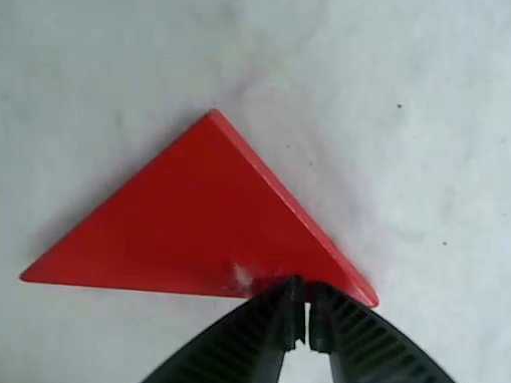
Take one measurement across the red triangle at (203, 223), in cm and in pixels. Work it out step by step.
Actual size ≈ 4.8 cm
Endpoints: (198, 293), (212, 110)
Apparent size = sqrt((212 - 198)^2 + (293 - 110)^2) = 184 px
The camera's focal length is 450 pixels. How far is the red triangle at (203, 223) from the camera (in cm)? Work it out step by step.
Distance from the camera = focal length * actual size / apparent size = 450 * 4.8 / 184 = 11.7 cm
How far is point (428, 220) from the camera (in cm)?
12.6
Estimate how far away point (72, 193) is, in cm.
11.9
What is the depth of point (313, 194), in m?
0.122
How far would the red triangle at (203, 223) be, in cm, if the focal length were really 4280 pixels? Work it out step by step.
Distance from the camera = focal length * actual size / apparent size = 4280 * 4.8 / 184 = 111.7 cm
